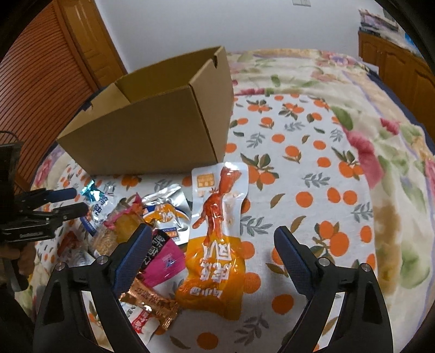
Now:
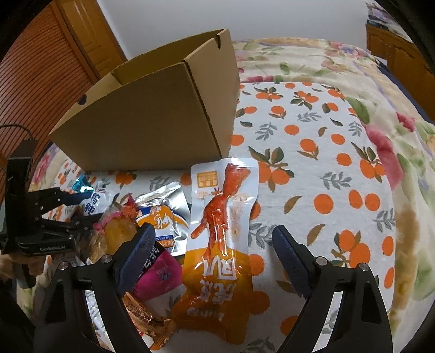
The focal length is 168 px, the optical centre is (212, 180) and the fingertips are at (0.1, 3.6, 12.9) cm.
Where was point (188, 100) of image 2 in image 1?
[191, 117]
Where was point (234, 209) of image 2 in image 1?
[228, 204]
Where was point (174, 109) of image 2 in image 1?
[180, 123]
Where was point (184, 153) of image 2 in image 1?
[185, 159]
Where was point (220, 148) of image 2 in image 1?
[217, 155]
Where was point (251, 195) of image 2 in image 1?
[242, 192]
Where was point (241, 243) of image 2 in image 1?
[234, 232]
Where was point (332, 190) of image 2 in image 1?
[312, 188]
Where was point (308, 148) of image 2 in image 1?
[292, 154]
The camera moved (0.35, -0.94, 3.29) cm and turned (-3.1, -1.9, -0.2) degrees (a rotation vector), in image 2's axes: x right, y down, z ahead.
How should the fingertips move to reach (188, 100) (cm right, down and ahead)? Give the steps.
Same point in image 1: (191, 117)
Lens distortion: small
With the camera's turn undone = (191, 117) rotated by (3.1, 1.9, 0.2) degrees = (196, 107)
Parallax in x = 196 − 188 = 8 px, too small to triangulate
Depth ≈ 11.5 cm
Right of the camera ≈ -1.9 cm
Down from the camera ≈ -6.0 cm
From the fingertips = (right, down, depth) − fingertips = (-1.9, -6.0, 11.5) − (0.1, 3.6, 12.9) = (-2.0, -9.6, -1.4) cm
If I closed now, would that point be between the fingertips? no
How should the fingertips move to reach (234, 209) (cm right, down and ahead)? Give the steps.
Same point in image 1: (228, 204)
Lens distortion: small
With the camera's turn undone = (228, 204) rotated by (3.1, 1.9, 0.2) degrees = (233, 195)
Parallax in y = 195 − 209 = -14 px
Pixels from centre = 195 − 180 = 15 px
Depth = (focal length × move down − pixels from centre × move ahead) / parallax = (168 × (-0.94) − 15 × 3.29) / (-14) = (-157.92 − 49.35) / (-14) = -207.27 / (-14) = 14.8 cm
Right of the camera = (x − centre x) × depth / focal length = (234 − 212) × 14.8 / 168 = 1.9 cm
Down from the camera = (y − centre y) × depth / focal length = (209 − 180) × 14.8 / 168 = 2.6 cm
From the fingertips = (right, down, depth) − fingertips = (1.9, 2.6, 14.8) − (0.1, 3.6, 12.9) = (1.8, -1.0, 1.9) cm
If I closed now, would that point be between the fingertips? no
